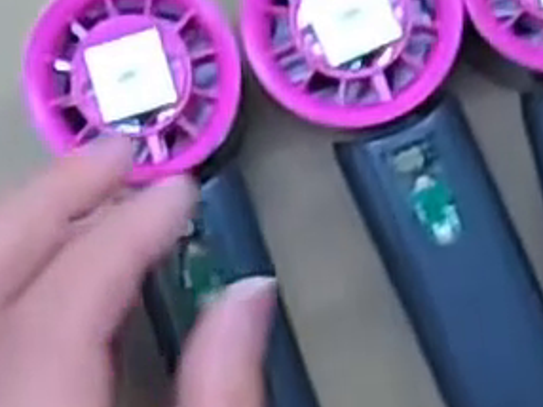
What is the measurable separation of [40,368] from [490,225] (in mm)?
146

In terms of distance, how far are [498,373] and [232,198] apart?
0.088 m

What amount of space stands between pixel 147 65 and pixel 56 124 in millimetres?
29

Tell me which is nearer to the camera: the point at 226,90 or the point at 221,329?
the point at 221,329

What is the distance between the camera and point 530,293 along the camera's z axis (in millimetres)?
356

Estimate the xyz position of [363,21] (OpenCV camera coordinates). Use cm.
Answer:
(2.4, -4.7, 34.2)

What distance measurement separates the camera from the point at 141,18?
0.351 metres

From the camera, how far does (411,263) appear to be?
357 millimetres

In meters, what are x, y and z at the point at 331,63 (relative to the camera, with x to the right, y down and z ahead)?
(0.016, -0.037, 0.343)

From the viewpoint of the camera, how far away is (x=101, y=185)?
0.293 metres

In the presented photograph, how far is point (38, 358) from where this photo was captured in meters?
0.258

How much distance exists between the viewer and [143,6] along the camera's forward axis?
0.352 meters

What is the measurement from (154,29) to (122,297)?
0.336 ft

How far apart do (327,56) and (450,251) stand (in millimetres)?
63

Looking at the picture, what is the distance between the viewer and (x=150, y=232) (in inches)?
10.98

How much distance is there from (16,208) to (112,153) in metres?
0.026

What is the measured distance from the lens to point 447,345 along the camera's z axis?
0.358 m

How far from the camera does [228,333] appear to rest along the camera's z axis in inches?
11.42

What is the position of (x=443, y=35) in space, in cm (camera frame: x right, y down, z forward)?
(4.5, -4.4, 34.2)
